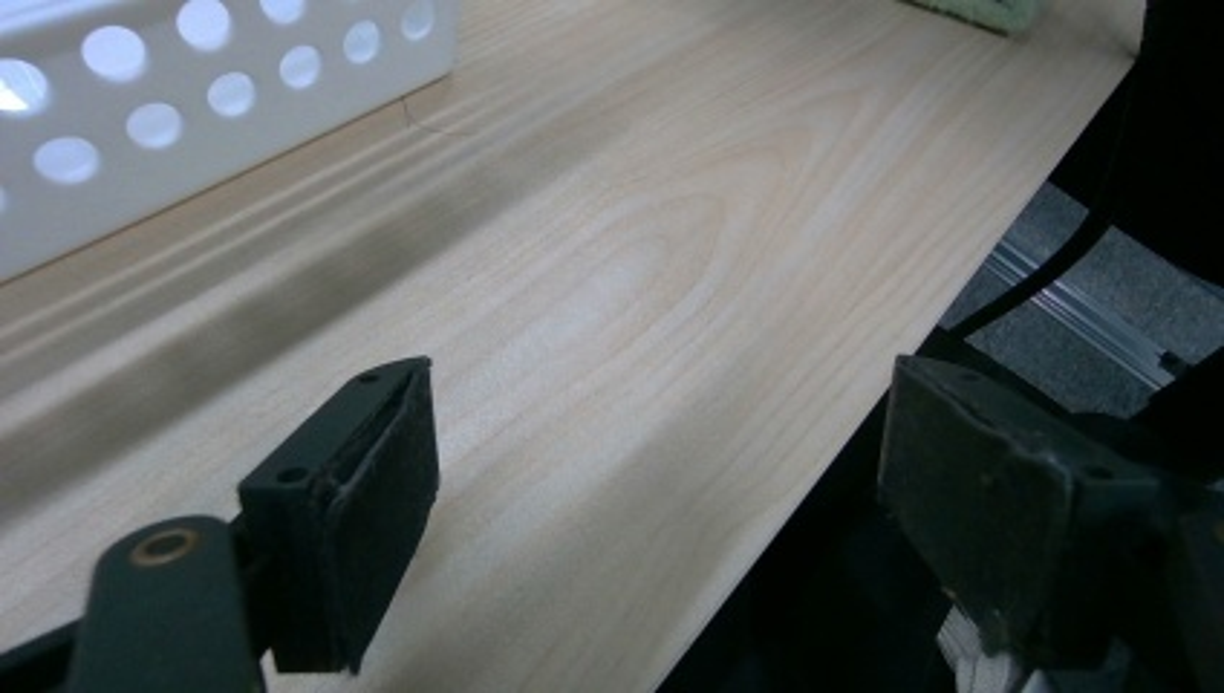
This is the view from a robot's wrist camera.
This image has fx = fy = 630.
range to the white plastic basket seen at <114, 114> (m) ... 0.107
